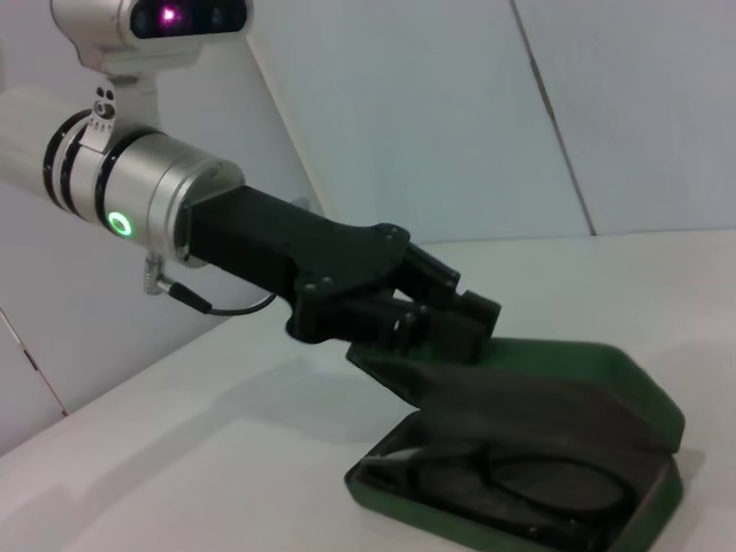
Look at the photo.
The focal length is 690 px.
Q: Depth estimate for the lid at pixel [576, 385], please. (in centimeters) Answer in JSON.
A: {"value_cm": 27.5}
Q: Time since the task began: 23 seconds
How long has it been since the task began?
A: It has been 23 seconds since the task began.
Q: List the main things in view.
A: Robot arm, gripper, camera, green case, glasses, white table, pale wall panels
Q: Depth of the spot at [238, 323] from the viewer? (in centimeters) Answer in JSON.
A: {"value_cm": 76.6}
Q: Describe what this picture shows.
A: A silver robot arm with a black gripper reaches to the lid of an open green case holding a pair of black glasses on a white surface.
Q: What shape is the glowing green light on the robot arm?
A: A ring
